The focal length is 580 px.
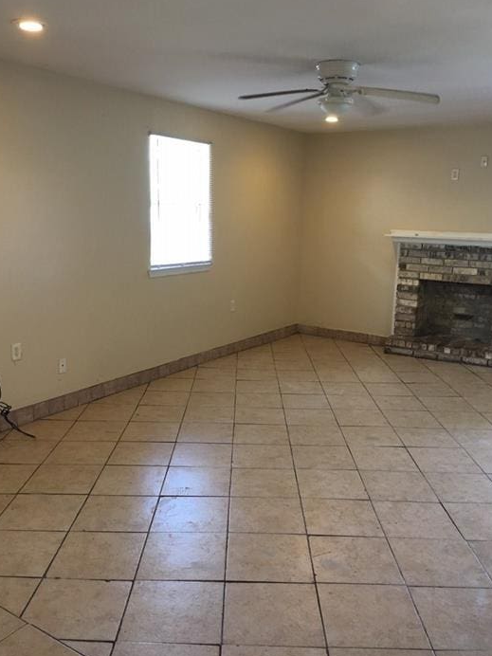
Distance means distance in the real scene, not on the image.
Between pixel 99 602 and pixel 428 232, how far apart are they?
15.8 ft

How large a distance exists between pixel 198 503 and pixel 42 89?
2705 millimetres

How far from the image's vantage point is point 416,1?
2.27 meters

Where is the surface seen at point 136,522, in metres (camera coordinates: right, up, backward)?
(-0.51, -0.92, -2.71)

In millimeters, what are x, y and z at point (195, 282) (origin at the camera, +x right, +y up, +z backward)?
(-454, 416, -5214)

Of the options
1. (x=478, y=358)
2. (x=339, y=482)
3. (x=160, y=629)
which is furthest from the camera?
(x=478, y=358)

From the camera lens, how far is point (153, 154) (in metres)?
4.58

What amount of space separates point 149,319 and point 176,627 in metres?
2.99

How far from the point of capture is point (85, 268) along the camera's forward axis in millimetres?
4132

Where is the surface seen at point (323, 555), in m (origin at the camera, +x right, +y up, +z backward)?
(0.33, -0.98, -2.48)

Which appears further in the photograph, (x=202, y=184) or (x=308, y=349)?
(x=308, y=349)

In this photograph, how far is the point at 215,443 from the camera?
11.9 ft

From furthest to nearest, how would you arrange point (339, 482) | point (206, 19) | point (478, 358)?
point (478, 358) > point (339, 482) > point (206, 19)

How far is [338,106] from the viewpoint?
343 cm

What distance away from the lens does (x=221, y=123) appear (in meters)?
5.23

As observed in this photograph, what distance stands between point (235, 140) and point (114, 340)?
2.31 m

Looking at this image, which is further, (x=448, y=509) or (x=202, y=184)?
(x=202, y=184)

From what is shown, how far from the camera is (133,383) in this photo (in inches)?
184

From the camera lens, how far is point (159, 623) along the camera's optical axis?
6.78 feet

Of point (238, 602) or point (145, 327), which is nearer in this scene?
point (238, 602)

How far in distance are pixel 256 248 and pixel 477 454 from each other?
3.20 m

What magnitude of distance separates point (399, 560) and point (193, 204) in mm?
3532

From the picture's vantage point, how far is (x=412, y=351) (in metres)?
5.90
